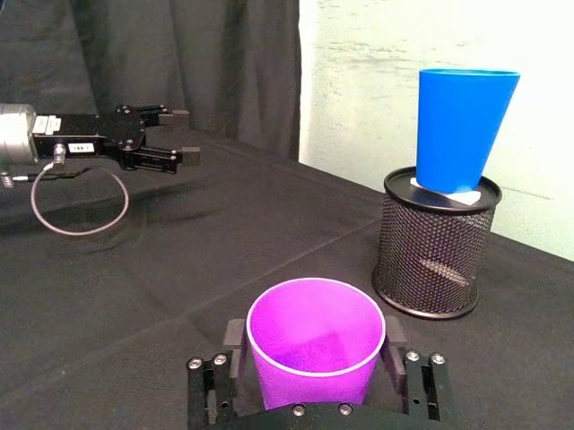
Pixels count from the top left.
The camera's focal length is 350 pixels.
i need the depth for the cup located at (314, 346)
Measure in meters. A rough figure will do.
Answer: 0.17m
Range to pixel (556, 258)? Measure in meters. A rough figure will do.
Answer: 0.35m
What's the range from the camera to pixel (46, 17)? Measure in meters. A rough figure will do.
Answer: 0.63m
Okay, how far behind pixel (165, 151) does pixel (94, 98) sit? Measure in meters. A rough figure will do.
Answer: 0.38m
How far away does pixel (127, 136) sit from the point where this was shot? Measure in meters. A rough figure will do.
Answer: 0.35m
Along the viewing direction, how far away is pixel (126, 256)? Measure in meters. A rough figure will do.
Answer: 0.36m
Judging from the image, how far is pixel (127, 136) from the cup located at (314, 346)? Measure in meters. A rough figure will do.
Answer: 0.28m
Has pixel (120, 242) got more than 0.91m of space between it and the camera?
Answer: nope
